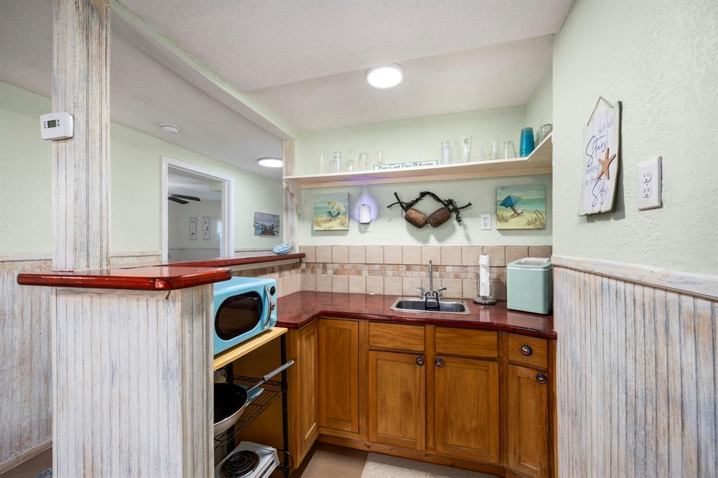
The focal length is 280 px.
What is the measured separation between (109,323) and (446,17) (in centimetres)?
178

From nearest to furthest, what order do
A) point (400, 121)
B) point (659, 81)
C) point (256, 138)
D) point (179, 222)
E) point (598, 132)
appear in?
point (659, 81) < point (598, 132) < point (400, 121) < point (256, 138) < point (179, 222)

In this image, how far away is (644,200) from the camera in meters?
0.80

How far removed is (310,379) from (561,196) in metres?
1.73

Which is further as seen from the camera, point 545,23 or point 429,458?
point 429,458

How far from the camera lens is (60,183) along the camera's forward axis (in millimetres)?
952

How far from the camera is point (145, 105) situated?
2236 millimetres

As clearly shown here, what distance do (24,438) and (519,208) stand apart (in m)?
3.79

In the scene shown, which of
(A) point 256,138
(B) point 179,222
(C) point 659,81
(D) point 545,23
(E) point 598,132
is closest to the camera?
(C) point 659,81

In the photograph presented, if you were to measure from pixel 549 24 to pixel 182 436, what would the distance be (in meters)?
2.18

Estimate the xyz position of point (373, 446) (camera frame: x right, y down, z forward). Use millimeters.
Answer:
(91, 1319, 1768)

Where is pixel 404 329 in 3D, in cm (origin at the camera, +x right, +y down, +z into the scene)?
(28, 55, 171)

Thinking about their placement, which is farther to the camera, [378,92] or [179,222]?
[179,222]

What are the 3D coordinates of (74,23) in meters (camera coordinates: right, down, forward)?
(-0.98, -0.74, 0.96)

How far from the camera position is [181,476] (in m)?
0.79

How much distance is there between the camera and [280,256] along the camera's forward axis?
2297mm

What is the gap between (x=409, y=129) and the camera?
7.96 ft

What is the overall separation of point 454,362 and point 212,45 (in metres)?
2.20

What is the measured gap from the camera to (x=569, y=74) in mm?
1274

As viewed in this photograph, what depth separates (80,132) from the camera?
37.6 inches

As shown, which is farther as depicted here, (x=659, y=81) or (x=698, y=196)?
(x=659, y=81)

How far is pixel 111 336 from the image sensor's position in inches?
32.7

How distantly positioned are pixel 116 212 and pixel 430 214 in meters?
2.85
